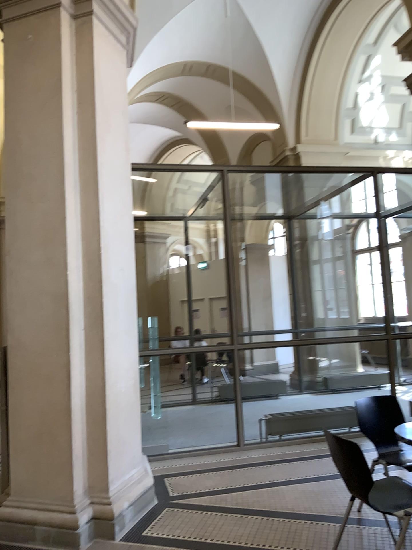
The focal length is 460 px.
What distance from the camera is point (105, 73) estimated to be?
12.6 ft

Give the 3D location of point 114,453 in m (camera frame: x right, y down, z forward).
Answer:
(-0.69, 1.34, 3.42)

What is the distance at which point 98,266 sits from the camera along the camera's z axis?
3609mm

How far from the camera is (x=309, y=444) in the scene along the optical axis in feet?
16.2

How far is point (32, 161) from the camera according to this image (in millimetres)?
3510

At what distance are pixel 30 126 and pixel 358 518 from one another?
3795mm

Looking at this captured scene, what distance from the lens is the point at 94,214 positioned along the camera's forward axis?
359 cm

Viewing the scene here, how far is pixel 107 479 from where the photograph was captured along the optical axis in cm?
334

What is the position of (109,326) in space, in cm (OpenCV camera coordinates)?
(-77, 42, 361)

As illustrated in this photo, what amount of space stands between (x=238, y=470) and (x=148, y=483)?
3.14 feet

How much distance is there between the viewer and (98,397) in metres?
3.47

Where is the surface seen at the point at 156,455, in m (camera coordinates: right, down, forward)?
(-0.52, 1.89, 4.77)

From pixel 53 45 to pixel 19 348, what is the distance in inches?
92.5

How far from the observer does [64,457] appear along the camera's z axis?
3.25 meters

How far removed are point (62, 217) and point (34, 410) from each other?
1.43 metres

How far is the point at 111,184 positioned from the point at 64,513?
8.09 ft

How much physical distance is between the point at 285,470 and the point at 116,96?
368 cm

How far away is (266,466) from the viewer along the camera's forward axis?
438 cm
